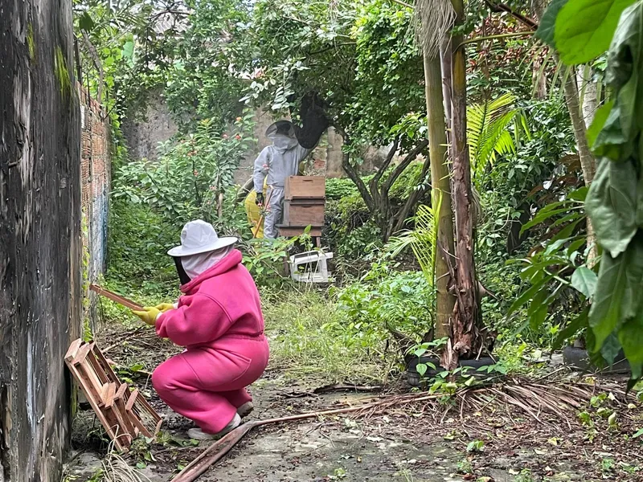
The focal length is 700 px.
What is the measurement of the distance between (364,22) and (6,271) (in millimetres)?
7703

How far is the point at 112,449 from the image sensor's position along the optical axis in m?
3.58

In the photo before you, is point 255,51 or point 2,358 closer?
point 2,358

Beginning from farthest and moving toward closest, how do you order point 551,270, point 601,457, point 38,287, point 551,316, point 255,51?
point 255,51 > point 551,316 > point 551,270 > point 601,457 > point 38,287

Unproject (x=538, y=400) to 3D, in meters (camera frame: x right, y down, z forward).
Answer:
(1.37, 1.01, 4.39)

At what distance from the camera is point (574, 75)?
14.8 feet

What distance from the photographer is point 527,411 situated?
429cm

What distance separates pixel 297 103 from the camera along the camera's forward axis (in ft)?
36.0

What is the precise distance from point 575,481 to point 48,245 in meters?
2.63

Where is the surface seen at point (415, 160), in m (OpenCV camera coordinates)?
(1.93, -1.65, 14.23)

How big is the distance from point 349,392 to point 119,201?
6.00m

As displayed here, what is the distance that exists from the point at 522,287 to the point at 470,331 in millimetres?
2025

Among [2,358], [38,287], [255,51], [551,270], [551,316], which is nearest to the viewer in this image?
[2,358]

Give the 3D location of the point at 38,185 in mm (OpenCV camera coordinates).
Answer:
(-1078, -213, 2654)

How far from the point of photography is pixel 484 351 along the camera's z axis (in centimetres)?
473

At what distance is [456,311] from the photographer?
471cm

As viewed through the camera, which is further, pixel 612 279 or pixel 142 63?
pixel 142 63

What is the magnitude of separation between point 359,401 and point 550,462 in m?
1.53

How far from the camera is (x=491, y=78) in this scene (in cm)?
744

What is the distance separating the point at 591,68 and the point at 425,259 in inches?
68.0

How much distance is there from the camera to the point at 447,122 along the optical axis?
187 inches

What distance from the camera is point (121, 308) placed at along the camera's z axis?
7.45 metres

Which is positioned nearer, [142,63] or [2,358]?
[2,358]
